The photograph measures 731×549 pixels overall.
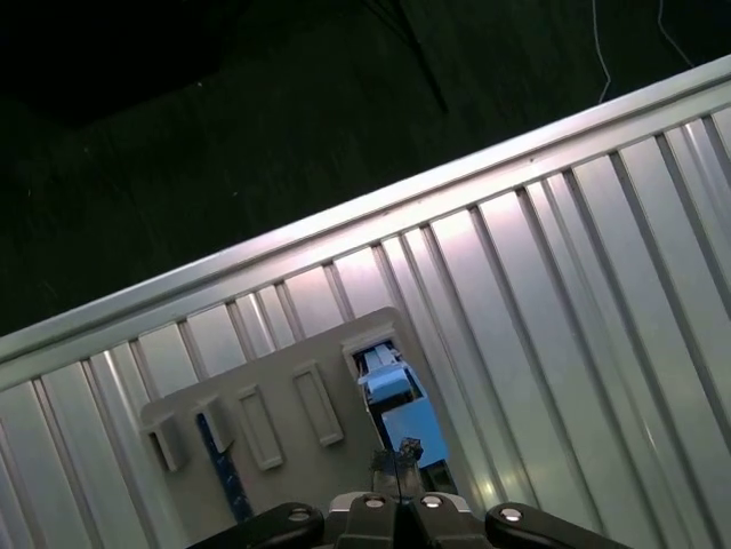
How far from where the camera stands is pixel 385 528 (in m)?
0.096

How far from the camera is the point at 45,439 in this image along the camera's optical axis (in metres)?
0.336

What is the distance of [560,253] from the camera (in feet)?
1.134

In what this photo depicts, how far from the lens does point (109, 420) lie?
338mm

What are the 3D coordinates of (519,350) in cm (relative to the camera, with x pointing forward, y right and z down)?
(34.2, 11.6, 5.4)

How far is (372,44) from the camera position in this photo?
1167 millimetres

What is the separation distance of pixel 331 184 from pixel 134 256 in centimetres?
53.4

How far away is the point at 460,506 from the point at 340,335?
227 mm

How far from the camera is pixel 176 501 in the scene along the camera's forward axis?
12.89 inches

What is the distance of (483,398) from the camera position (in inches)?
13.46

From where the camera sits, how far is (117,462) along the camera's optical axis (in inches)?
13.19

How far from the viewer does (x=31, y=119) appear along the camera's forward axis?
1.136 m

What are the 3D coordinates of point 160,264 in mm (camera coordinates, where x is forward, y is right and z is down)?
(1137, -519, -37)

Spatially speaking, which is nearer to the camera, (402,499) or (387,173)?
(402,499)

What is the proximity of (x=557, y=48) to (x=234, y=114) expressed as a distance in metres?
0.860

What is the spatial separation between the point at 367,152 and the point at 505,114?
370 millimetres

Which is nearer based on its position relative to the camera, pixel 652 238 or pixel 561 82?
pixel 652 238

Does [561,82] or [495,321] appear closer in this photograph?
[495,321]

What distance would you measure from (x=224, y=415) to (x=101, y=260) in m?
1.005

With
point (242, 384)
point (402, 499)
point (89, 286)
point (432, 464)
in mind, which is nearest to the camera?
point (402, 499)

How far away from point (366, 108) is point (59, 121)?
2.492ft

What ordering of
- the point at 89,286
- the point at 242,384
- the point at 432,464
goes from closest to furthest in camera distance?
the point at 432,464 → the point at 242,384 → the point at 89,286

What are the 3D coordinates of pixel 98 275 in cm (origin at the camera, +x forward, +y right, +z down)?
(113.9, -67.9, -1.1)
